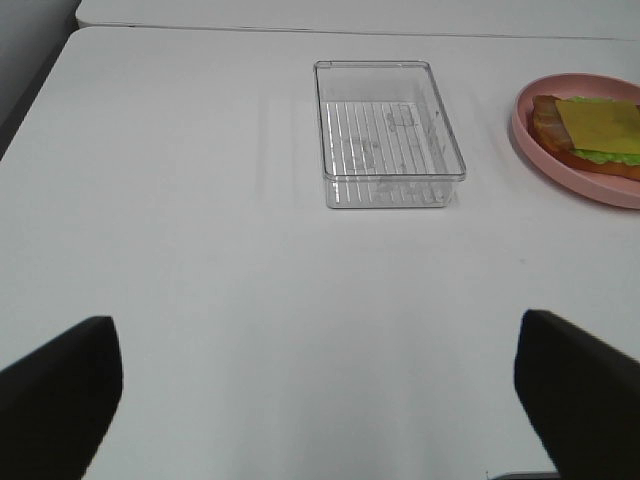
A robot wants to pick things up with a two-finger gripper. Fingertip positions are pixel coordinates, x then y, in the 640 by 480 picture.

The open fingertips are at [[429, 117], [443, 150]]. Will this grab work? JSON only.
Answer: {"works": false, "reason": "too_narrow"}

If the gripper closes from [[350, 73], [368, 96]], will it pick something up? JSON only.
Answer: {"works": true}

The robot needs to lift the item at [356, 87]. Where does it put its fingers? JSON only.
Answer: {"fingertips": [[411, 130], [462, 135]]}

